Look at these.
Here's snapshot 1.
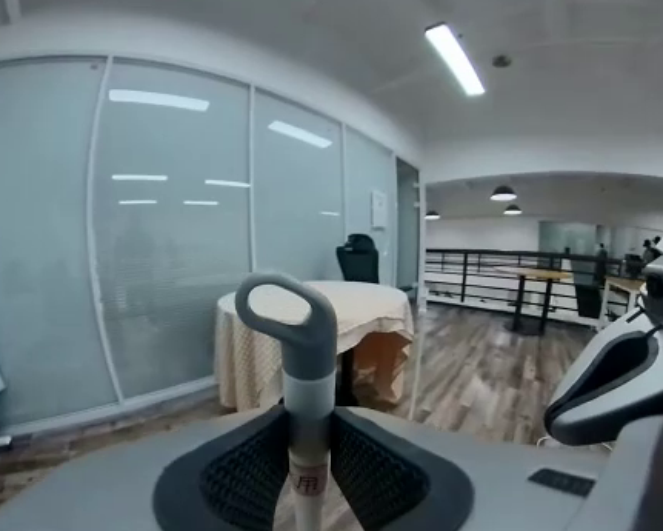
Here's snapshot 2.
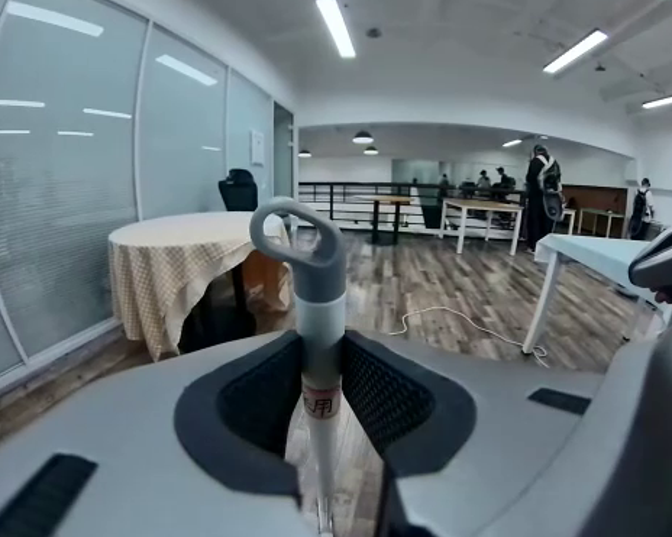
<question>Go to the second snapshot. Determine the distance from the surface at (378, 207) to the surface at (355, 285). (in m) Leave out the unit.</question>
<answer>1.81</answer>
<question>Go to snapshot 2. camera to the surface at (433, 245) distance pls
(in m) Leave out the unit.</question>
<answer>3.48</answer>
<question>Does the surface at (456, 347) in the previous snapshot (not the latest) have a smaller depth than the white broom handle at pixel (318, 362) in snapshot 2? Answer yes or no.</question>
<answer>no</answer>
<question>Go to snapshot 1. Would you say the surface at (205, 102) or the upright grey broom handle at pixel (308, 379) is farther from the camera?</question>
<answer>surface at (205, 102)</answer>
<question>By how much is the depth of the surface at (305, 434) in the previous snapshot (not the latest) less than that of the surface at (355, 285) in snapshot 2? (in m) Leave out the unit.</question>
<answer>2.05</answer>
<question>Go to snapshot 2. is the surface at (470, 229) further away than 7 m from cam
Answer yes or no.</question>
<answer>no</answer>
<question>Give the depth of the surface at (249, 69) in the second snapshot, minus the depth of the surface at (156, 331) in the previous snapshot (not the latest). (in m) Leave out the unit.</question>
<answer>0.78</answer>
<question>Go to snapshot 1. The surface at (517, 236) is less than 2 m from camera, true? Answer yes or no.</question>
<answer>no</answer>
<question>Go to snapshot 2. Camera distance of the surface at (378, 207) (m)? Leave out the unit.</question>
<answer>3.44</answer>
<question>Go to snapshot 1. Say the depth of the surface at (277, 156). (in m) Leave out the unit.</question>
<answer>1.86</answer>
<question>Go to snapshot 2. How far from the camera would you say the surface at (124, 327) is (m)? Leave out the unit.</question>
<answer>0.79</answer>
